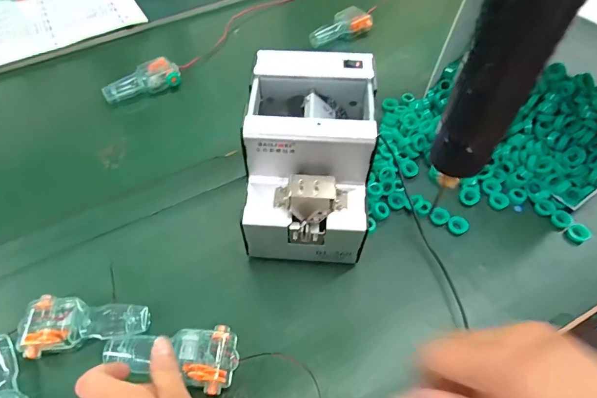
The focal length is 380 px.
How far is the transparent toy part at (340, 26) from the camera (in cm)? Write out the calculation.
Edge pixels: (309, 38), (371, 15)
Physical span ~ 12.4 cm
Span in the image = sqrt((371 - 309)**2 + (38 - 15)**2) = 66 px
Depth = focal length * physical span / span in the image = 380 * 12.4 / 66 = 71.4 cm
